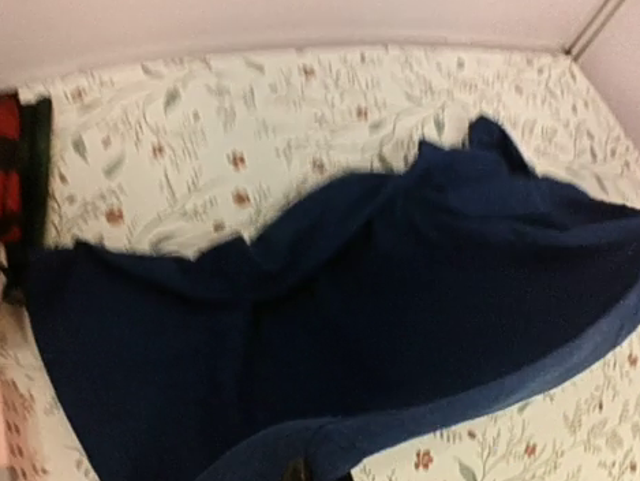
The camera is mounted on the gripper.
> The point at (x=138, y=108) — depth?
~401 millimeters
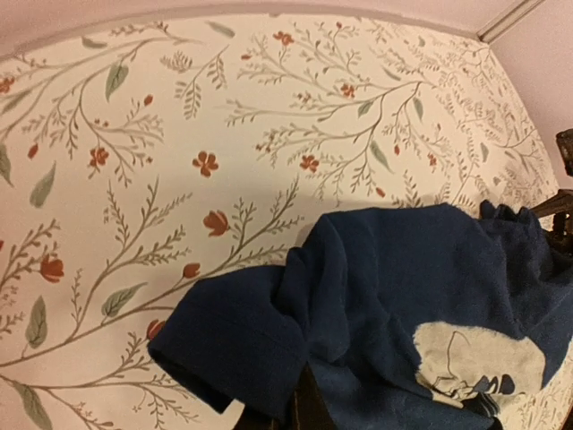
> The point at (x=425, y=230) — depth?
~229 millimeters
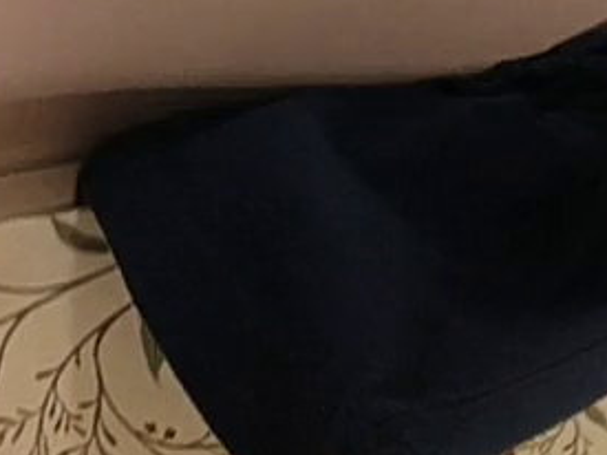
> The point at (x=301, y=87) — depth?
~342 millimeters
